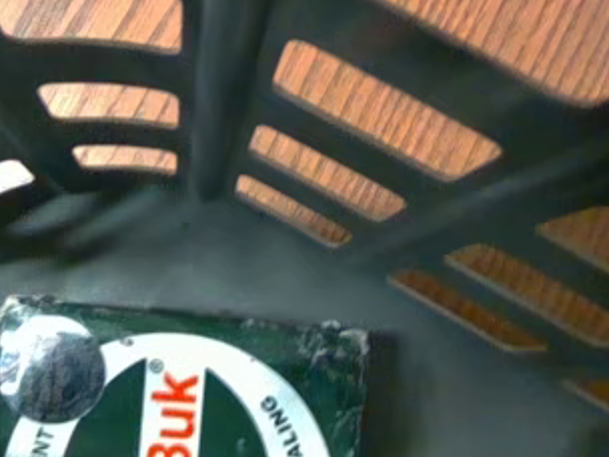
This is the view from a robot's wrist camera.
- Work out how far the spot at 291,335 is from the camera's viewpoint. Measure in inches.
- approx. 4.4in
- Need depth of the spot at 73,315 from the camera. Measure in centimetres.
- approx. 10.6cm
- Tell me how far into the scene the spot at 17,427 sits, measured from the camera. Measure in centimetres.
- approx. 10.2cm
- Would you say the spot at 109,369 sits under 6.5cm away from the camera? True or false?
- false
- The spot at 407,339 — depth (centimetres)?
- approx. 13.3cm
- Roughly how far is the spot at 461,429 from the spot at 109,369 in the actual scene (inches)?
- approx. 2.8in
